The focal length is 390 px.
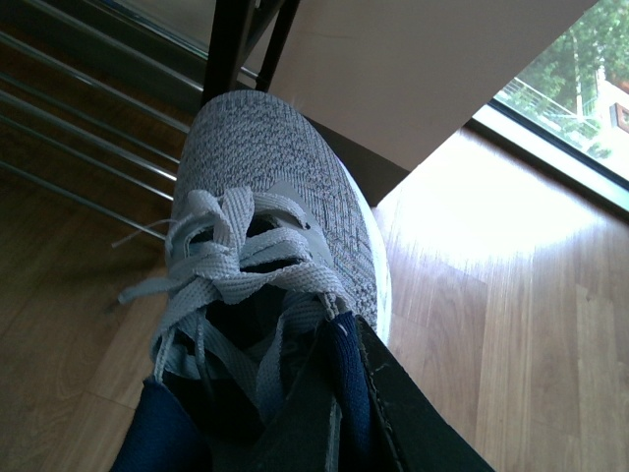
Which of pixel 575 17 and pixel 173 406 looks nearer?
pixel 173 406

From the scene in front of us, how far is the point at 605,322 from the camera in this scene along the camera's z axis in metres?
0.850

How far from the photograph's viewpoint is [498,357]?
0.693m

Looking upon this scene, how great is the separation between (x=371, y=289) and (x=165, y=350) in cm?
6.7

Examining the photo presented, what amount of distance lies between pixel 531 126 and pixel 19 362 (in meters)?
1.176

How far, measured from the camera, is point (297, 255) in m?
0.107

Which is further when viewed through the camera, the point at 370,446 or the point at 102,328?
the point at 102,328

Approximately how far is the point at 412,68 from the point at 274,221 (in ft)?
1.336

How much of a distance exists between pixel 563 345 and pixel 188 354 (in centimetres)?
86.5

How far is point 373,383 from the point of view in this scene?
72 mm

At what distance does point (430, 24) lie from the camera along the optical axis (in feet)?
1.350

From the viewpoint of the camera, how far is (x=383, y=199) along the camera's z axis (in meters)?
0.746

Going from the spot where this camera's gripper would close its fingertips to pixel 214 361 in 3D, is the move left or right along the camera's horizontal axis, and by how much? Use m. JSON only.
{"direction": "left", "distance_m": 0.036}

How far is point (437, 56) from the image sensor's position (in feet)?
1.438

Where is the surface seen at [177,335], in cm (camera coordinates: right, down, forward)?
(-3.8, 2.6, 10.7)

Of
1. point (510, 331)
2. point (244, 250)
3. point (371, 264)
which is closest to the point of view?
point (244, 250)

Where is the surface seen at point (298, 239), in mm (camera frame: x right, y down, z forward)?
(-5, 0, 115)

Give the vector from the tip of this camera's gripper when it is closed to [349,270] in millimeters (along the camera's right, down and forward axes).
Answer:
(4, -12, 33)

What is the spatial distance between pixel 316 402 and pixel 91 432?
51.2 centimetres

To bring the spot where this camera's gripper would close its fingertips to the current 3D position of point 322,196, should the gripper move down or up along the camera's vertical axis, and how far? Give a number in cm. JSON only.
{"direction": "up", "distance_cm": 4.0}

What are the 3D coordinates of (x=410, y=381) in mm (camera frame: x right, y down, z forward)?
(18, 26, 73)

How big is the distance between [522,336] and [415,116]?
0.484 metres

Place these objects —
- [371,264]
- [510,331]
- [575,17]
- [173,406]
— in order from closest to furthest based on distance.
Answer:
[173,406], [371,264], [575,17], [510,331]

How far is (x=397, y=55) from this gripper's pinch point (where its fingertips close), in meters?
0.429

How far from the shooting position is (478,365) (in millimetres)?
668

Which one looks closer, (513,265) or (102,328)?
(102,328)

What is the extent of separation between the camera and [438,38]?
0.422 meters
